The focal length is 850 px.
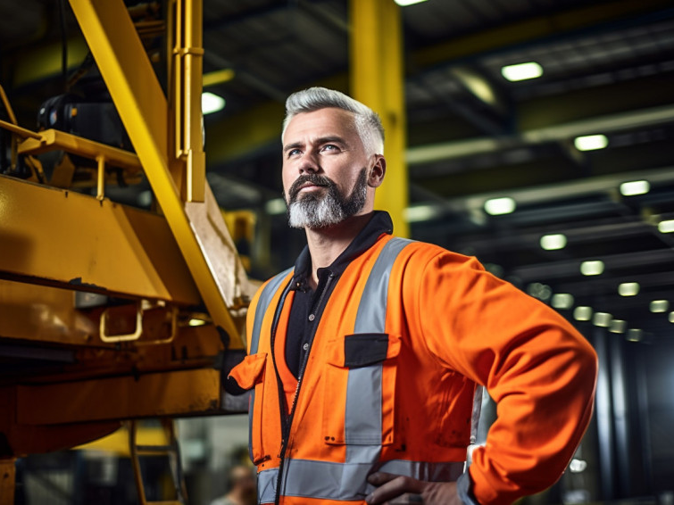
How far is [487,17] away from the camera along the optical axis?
1030cm

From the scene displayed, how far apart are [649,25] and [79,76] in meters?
7.82

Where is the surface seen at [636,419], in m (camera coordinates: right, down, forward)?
(6.59, 3.68, 18.79)

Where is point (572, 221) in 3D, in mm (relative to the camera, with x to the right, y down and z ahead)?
(4525, -591, 16410)

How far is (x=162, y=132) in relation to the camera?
3.96m

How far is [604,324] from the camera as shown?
842 centimetres

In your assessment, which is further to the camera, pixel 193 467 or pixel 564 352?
pixel 193 467

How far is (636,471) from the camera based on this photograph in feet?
76.0

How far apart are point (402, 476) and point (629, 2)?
28.0 feet

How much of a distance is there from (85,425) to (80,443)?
251 mm

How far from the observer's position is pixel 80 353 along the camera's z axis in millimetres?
4653

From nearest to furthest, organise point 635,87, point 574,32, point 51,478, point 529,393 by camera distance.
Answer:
point 529,393
point 574,32
point 635,87
point 51,478

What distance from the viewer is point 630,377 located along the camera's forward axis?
12705 millimetres

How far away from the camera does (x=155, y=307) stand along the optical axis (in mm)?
4338

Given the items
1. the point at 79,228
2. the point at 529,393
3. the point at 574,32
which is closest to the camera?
the point at 529,393

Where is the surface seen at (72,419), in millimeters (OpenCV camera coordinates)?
(-1506, 954, 4839)

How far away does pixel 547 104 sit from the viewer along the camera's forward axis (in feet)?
40.9

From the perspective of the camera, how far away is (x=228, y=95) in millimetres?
12499

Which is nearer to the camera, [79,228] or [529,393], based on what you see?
[529,393]

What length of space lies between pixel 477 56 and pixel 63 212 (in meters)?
7.70

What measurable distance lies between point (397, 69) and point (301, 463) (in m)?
6.39

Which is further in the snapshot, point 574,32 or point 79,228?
point 574,32

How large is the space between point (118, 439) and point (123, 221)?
688 centimetres
